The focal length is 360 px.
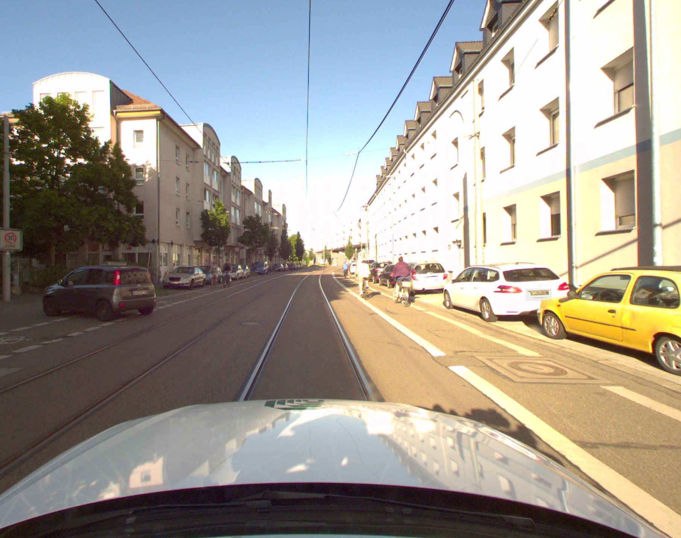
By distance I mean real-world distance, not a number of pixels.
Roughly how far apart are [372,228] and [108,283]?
48.5 meters

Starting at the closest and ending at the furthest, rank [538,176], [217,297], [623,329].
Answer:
[623,329], [538,176], [217,297]

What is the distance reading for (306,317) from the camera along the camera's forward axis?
10074 millimetres

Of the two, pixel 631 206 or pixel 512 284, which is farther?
pixel 631 206

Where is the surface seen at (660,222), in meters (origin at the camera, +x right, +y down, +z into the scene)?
(7.20, -1.06, 9.50)

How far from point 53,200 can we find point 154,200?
10.3m

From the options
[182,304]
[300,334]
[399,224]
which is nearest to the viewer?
[300,334]

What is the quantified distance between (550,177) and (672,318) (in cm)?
916

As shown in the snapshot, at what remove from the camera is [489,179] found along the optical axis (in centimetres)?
1766

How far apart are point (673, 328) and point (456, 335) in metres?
3.38

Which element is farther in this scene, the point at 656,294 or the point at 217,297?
the point at 217,297

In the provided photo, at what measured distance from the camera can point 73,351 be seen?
5938 mm

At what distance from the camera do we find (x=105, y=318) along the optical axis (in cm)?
893

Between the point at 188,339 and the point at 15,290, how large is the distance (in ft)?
54.0

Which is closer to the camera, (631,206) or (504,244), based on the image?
(631,206)

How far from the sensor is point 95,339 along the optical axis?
6.85 meters

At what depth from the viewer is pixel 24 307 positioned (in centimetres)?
1235

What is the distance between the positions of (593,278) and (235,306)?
9.83 metres

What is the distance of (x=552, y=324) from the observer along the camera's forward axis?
7860mm

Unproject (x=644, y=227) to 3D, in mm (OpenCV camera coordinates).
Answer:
(7284, -1014, 10064)

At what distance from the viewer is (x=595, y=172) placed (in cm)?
1148

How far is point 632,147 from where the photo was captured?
33.8ft

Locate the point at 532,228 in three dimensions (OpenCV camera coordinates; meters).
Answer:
(6.89, -1.49, 14.55)
